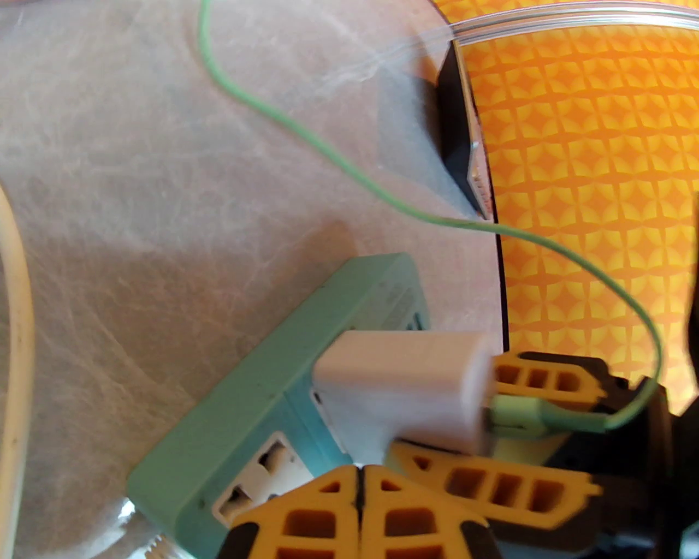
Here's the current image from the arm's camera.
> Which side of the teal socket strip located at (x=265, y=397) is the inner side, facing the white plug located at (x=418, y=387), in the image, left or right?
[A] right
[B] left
[A] right
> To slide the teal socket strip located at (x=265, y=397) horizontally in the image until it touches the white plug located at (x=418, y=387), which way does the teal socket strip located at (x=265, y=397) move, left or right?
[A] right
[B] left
[A] right
